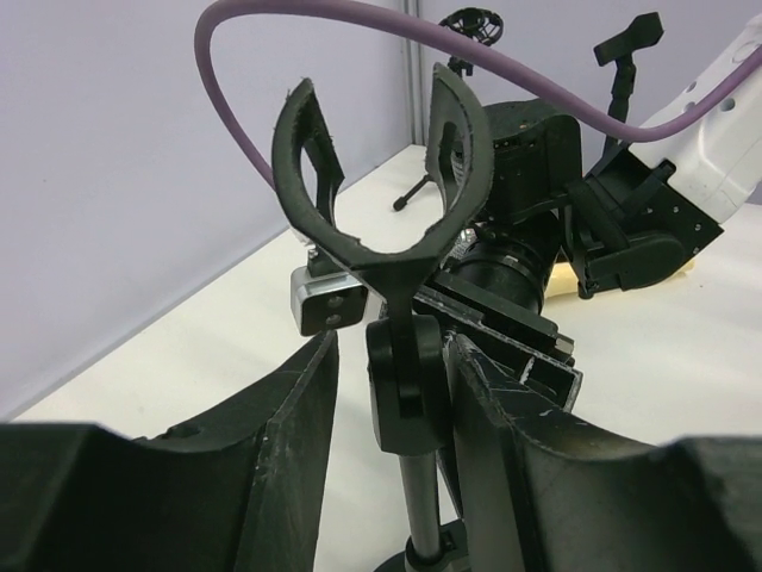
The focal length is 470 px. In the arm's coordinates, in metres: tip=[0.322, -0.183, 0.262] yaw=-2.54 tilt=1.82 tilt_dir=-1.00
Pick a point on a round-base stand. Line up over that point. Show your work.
Round-base stand: pixel (454, 551)
Where the gripper would land: below the image
Offset right in the image ≈ 0.014 m
Offset up in the image ≈ -0.013 m, after correcting for the viewing angle (in raw pixels, the point is above the landing spot)
Image right, in the arm's axes = (cos(yaw), sin(yaw)) = (cos(-2.54), sin(-2.54)) = (-0.824, -0.566)
Image up, in the arm's axes = (-sin(yaw), cos(yaw)) = (0.566, -0.824)
Move = offset right × image right + offset up × image up = 0.014 × (-0.824, -0.566) + (-0.013) × (0.566, -0.824) = (-0.019, 0.003) m
Goal = tip + move = (0.322, -0.183) + (-0.019, 0.003) = (0.303, -0.180) m
Length of the move = √((-0.019)² + 0.003²) = 0.019 m
Lined up to begin with (within 0.02 m)? 0.019 < 0.02, so yes
